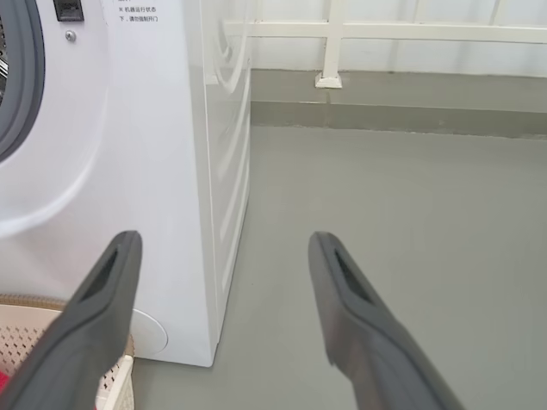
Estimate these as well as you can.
The camera is separated from the low grey step at column 479, row 102 by 44 inches.
The camera is separated from pixel column 274, row 324 by 24 inches.
The camera is separated from pixel column 233, row 147 by 22 inches.
The camera is separated from the white railing at column 505, row 28 by 42 inches.
The camera is separated from pixel column 444, row 58 by 48 inches.
The camera is separated from pixel column 8, row 280 by 18 inches.
The white railing at column 505, row 28 and the low grey step at column 479, row 102 are 7 inches apart.
A straight line from pixel column 251, row 140 to pixel column 326, row 79 would be 11 inches long.
